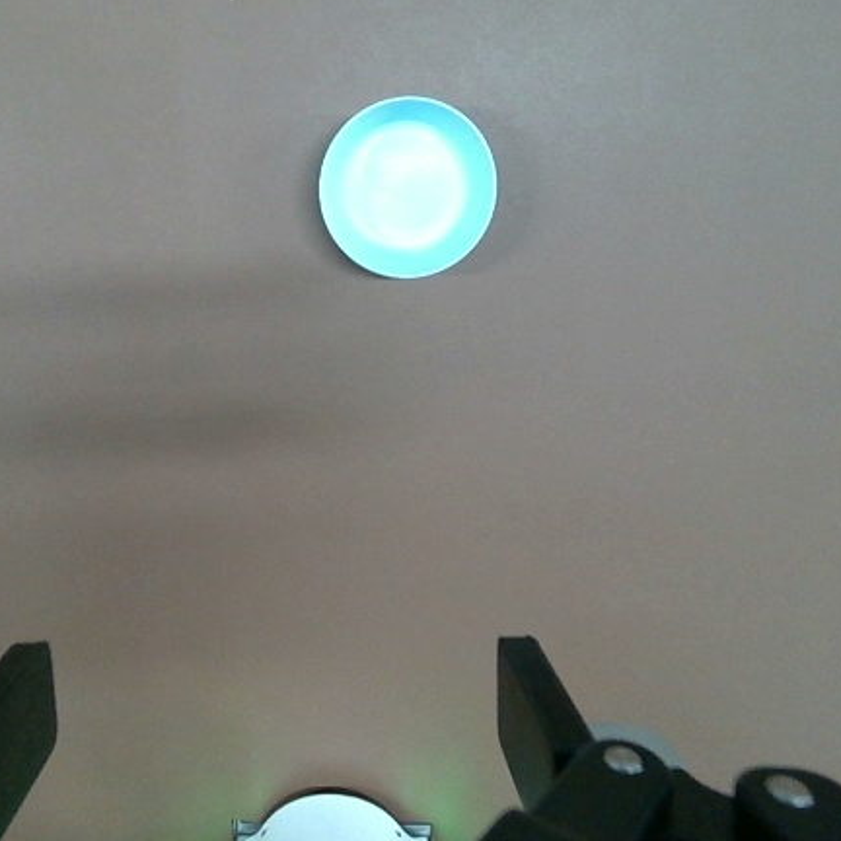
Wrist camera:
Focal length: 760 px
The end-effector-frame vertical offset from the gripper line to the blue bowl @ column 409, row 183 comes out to 15.4 cm up.
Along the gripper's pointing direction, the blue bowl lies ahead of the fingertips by 40.0 cm.
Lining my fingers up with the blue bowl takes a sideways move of 7.5 cm right.
